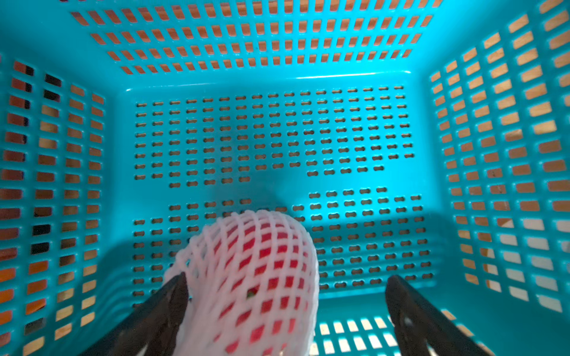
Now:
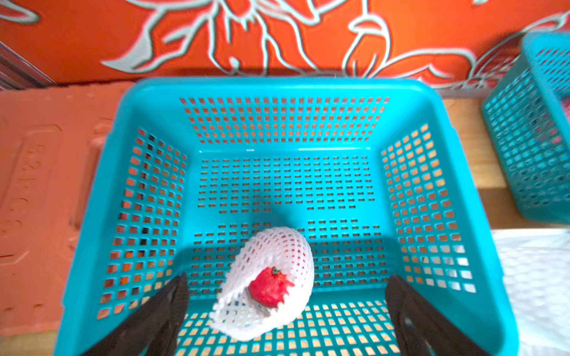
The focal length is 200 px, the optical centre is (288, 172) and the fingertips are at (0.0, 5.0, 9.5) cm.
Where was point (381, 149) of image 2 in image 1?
[431, 72]
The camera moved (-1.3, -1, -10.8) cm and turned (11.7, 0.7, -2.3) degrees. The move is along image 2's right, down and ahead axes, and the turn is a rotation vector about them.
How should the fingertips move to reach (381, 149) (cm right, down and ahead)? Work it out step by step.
Match in image 1: (431, 72)
Lens distortion: small
Without the rotation = (431, 72) rotated by (-11.7, -0.7, 2.3) degrees = (420, 125)
Shift in x = 420 - 381 = 39 px
Pixels from centre = 420 - 288 = 132 px
Depth = (focal length * move right - pixels from centre * move ahead) / shift = (200 * (-1.3) - 132 * (-10.8)) / 39 = (-260 - (-1425.6)) / 39 = 1165.6 / 39 = 29.9 cm
Right of the camera ≈ 14.0 cm
Down from the camera ≈ -3.1 cm
From the fingertips = (right, down, depth) - fingertips = (14.0, -3.1, 29.9) - (0.0, 5.0, 9.5) = (14.0, -8.1, 20.4) cm
Between the fingers? no
